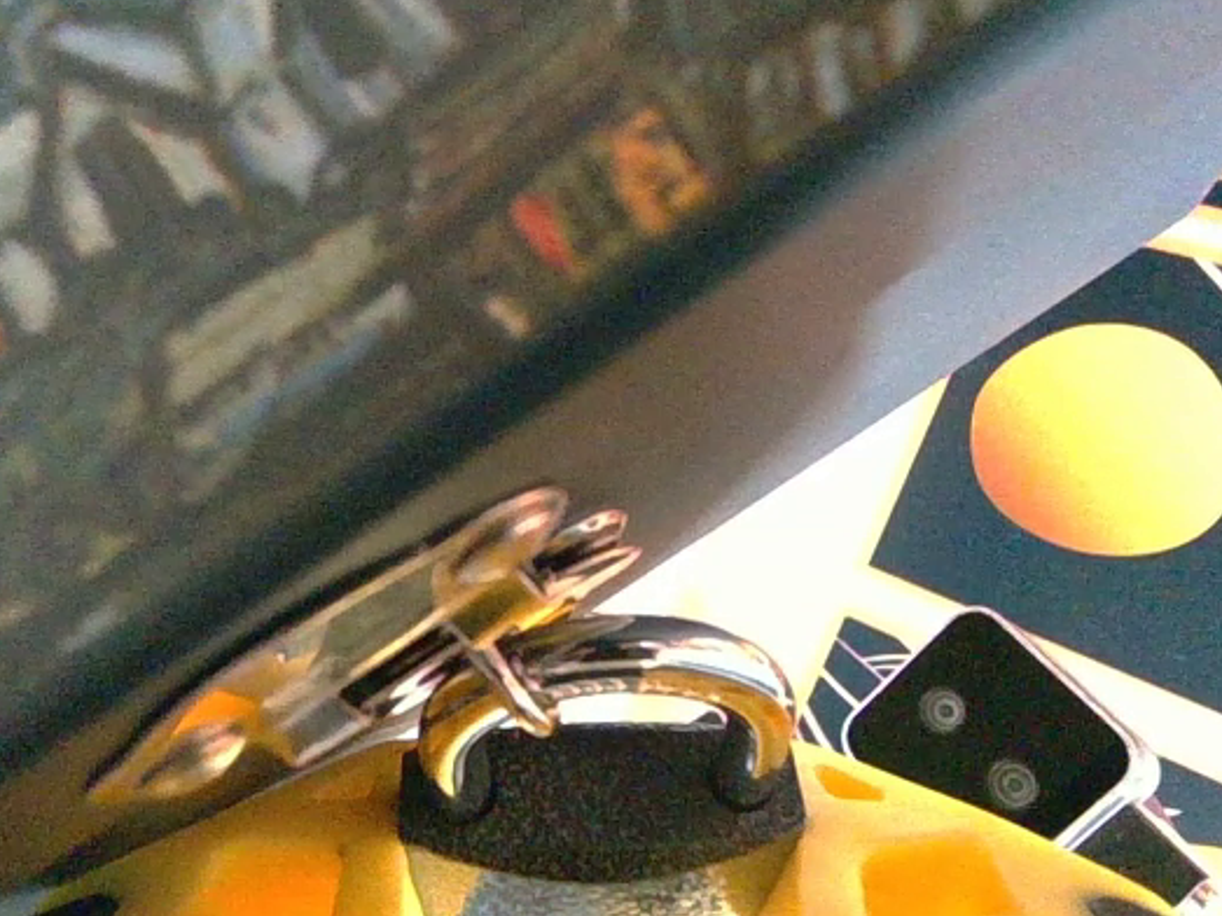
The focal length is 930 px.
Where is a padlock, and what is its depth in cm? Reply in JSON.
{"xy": [585, 844], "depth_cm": 6.9}
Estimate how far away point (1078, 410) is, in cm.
69.2
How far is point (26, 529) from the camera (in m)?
0.045
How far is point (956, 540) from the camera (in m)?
0.698
